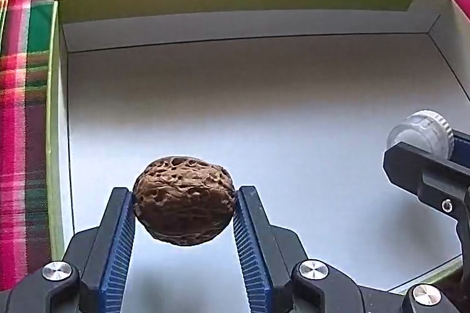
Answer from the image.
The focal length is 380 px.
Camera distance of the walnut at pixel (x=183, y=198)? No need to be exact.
About 10 cm
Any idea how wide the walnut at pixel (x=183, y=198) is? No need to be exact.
About 3 cm
